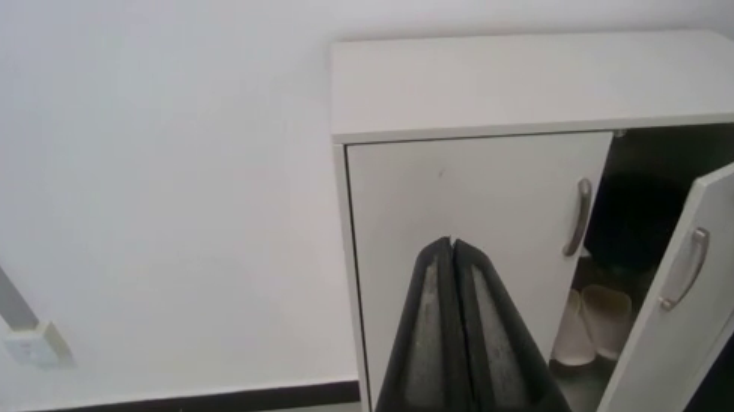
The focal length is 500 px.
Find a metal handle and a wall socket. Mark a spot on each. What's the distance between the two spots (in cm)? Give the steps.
Metal handle: pixel (700, 238), depth ≈ 49.5 cm
Wall socket: pixel (38, 348), depth ≈ 96.6 cm
Gap across the image ≈ 103.7 cm
Depth gap = 96.6 - 49.5 = 47.1 cm
Distance = √(gap across the image² + depth gap²) = √(103.7² + 47.1²) = 113.9 cm
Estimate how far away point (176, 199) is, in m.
0.828
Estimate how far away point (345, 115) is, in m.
0.478
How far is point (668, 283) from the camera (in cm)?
52.9
